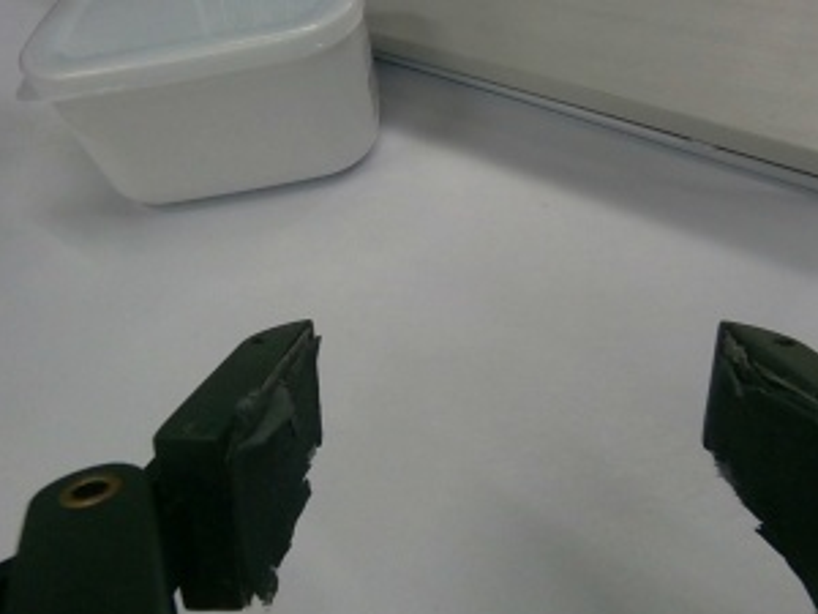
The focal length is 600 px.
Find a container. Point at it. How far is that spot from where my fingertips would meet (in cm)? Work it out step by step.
Where the fingertips would meet: at (509, 361), depth ≈ 11.2 cm
Container: at (203, 94), depth ≈ 20.9 cm
Ahead = object depth - fingertip depth = 20.9 - 11.2 = 9.7 cm
Right of the fingertips ≈ -10.1 cm
Down from the fingertips ≈ -8.9 cm
Distance = √(ahead² + right² + down²) = √(9.7² + (-10.1)² + (-8.9)²) = 16.6 cm
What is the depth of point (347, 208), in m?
0.239
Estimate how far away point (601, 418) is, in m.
0.170
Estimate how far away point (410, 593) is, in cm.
14.6
